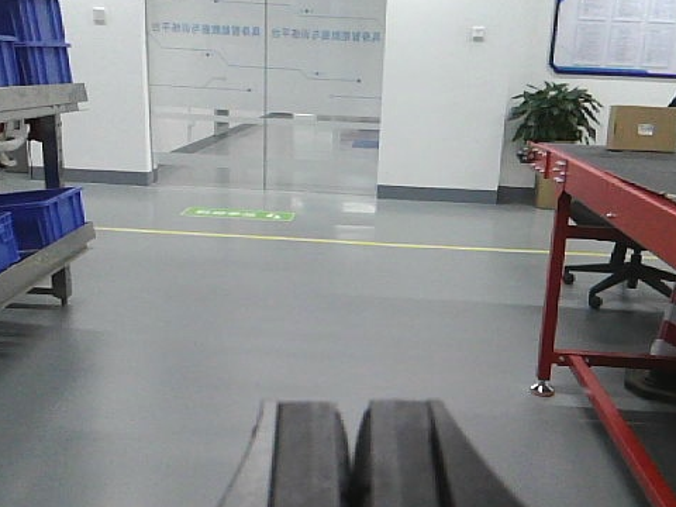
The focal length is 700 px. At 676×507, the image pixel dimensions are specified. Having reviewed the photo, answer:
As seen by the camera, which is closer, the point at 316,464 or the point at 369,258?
the point at 316,464

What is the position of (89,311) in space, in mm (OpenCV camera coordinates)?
(-1008, 239, 2840)

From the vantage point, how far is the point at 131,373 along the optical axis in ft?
7.565

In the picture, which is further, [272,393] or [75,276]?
[75,276]

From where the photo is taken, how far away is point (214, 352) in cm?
248.7

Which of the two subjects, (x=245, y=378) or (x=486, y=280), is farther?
(x=486, y=280)

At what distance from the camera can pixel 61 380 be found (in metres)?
2.245

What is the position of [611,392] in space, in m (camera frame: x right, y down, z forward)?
(0.917, 0.465, 2.301)

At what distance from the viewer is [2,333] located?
260.5 cm

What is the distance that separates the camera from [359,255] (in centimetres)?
381.8

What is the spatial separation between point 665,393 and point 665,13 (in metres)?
4.015

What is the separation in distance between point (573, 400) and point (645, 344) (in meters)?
0.664

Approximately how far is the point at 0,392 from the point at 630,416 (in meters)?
1.949

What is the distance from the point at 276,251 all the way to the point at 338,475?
377.7 centimetres

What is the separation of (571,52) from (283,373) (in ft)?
13.412

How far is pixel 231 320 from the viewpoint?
2808mm

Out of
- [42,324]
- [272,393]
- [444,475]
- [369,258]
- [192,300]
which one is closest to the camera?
[444,475]

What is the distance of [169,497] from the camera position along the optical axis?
167.0 cm

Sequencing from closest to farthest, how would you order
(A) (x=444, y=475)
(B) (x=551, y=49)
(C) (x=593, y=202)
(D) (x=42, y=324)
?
(A) (x=444, y=475), (C) (x=593, y=202), (D) (x=42, y=324), (B) (x=551, y=49)

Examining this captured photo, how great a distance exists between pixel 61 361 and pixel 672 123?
2.220m

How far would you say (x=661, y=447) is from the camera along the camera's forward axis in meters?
1.973

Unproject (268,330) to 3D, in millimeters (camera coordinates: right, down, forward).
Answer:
(-273, 303, 2722)

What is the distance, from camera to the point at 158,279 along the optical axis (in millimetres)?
3293
